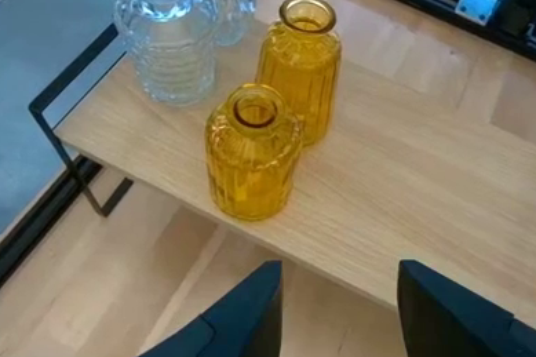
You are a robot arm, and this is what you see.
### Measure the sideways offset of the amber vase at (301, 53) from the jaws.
Left 9 mm

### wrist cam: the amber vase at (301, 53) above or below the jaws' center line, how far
Up 47 mm

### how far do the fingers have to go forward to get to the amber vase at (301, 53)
Around 206 mm

